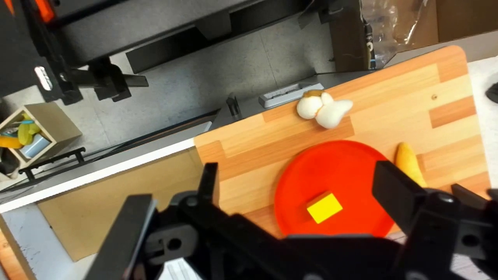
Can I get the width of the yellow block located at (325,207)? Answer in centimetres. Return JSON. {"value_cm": 3.0}
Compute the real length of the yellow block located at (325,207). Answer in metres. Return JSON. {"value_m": 0.046}
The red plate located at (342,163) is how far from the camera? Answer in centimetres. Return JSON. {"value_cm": 43.2}
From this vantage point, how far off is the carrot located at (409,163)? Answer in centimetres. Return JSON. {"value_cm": 41.8}
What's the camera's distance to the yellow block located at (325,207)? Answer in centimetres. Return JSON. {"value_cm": 42.1}
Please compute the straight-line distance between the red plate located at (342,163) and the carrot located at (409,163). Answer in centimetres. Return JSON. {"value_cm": 9.5}
